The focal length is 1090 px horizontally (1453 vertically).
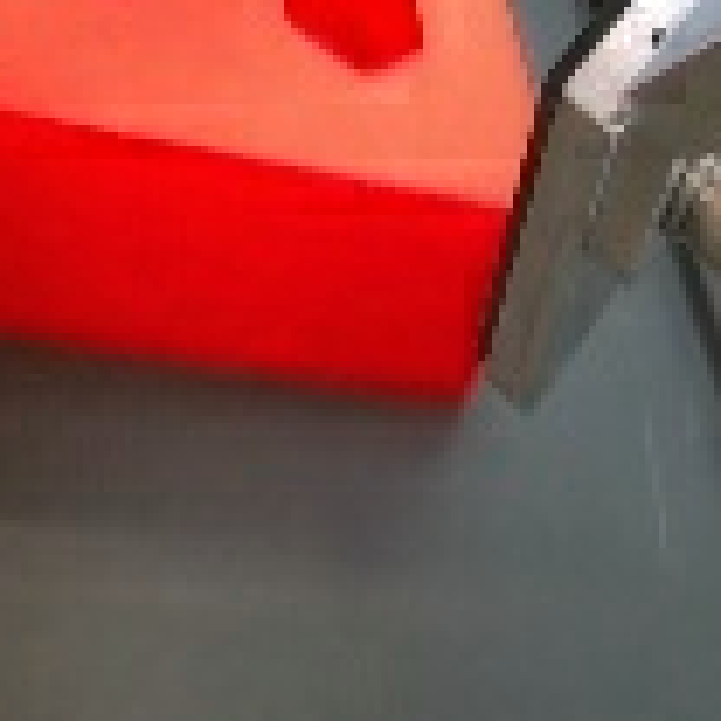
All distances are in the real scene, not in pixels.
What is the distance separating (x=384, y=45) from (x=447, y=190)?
0.052 metres

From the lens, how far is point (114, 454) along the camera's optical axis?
0.737ft

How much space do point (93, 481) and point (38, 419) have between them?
16mm

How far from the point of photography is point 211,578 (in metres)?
0.219

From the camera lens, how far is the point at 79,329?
0.230 meters

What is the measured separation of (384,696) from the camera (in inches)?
8.72

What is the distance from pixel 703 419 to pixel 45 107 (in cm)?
18.1

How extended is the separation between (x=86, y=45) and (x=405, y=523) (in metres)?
0.103

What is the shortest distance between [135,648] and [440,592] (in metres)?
0.068

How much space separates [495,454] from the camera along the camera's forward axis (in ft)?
0.858

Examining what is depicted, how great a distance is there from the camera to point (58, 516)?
21.4cm

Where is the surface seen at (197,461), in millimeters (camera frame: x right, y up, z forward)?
(-35, -16, 231)

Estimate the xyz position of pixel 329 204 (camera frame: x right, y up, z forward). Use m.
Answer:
(-0.007, 0.024, 0.217)

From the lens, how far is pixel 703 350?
0.998ft

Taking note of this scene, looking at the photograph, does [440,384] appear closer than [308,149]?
No

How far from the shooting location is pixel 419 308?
24.1 centimetres

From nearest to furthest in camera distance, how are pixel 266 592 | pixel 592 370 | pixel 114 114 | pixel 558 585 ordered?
pixel 114 114, pixel 266 592, pixel 558 585, pixel 592 370

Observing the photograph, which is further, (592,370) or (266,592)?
(592,370)

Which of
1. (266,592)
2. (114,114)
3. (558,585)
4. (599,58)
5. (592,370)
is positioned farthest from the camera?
(592,370)

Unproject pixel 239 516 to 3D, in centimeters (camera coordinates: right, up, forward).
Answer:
(-2.6, -2.5, 22.9)

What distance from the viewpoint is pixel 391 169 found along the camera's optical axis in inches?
8.63

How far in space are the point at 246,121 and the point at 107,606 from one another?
7.6 centimetres

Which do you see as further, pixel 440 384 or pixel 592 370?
pixel 592 370
